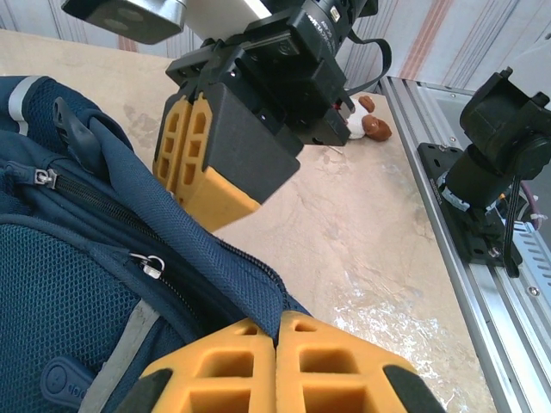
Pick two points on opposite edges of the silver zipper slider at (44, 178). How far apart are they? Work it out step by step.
Actual size: about 1.0 cm
Edge pixels: (34, 178), (56, 178)
Size in the image = 56 - 34 = 22 px
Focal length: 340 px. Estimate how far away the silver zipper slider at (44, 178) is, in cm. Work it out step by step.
Depth = focal length * actual size / size in the image = 340 * 1.0 / 22 = 15.5 cm
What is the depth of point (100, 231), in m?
0.146
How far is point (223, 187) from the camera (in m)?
0.149
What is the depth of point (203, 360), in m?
0.068
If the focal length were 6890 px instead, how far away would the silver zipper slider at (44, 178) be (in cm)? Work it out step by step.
Depth = focal length * actual size / size in the image = 6890 * 1.0 / 22 = 313.2 cm
